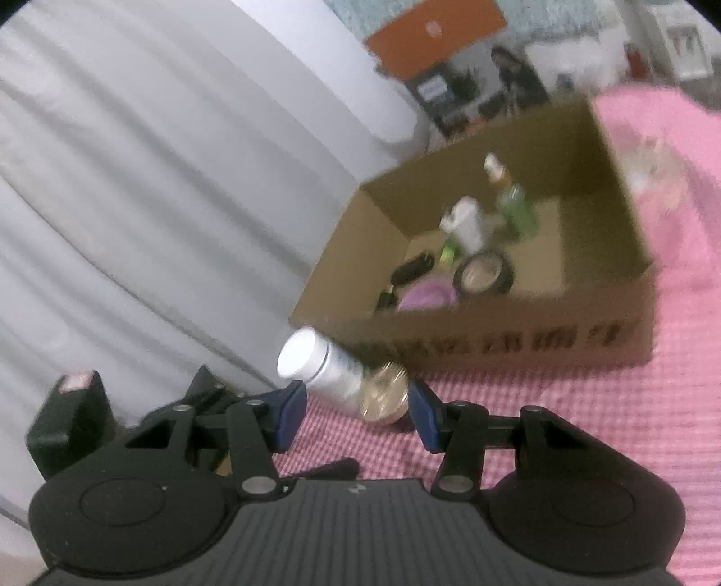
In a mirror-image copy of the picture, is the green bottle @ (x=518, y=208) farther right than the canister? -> no
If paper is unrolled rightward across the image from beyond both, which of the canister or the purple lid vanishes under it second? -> the purple lid
